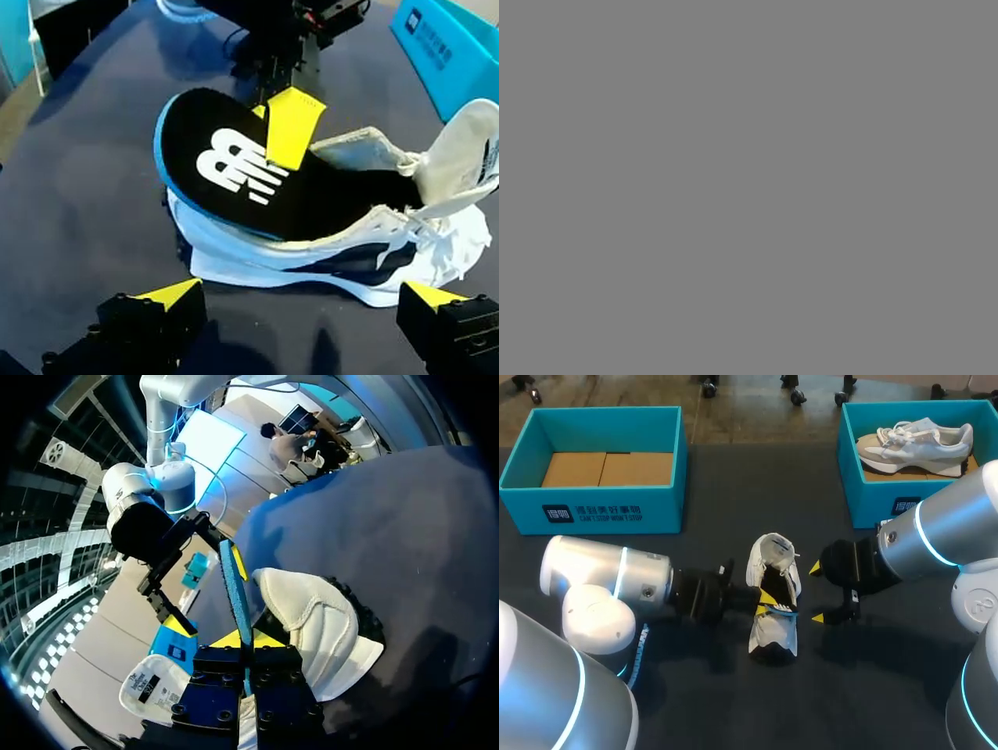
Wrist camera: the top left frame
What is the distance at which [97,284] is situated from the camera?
203mm

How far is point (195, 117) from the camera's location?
12.1 centimetres

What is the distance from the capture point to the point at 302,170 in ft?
0.505

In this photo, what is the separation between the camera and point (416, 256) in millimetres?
170

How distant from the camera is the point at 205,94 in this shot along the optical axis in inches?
5.00

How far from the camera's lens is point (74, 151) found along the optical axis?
27.5cm

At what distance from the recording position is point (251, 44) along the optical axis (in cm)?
19.2

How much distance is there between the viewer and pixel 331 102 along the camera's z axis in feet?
1.102

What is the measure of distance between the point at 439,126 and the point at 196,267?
0.390 meters

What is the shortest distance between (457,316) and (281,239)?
3.79 inches

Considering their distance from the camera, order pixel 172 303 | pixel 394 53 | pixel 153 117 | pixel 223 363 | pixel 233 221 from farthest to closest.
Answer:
pixel 394 53
pixel 153 117
pixel 223 363
pixel 233 221
pixel 172 303

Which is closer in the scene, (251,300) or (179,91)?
(251,300)

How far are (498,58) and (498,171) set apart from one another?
2.287 ft

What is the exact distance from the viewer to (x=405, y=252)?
0.536 feet

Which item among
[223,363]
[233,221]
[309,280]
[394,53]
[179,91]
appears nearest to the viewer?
[233,221]

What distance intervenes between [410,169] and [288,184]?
0.086 metres

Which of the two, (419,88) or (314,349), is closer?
(314,349)

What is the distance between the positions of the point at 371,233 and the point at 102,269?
22.0cm

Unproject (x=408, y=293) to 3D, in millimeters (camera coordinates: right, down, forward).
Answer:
(60, 42, 86)

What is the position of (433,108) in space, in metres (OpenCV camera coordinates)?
(0.297, -0.134, 0.358)

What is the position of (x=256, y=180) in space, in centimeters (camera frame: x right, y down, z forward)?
(0.3, -0.4, 13.5)

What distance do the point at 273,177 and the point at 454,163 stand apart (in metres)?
0.111

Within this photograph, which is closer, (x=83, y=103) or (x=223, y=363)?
(x=223, y=363)
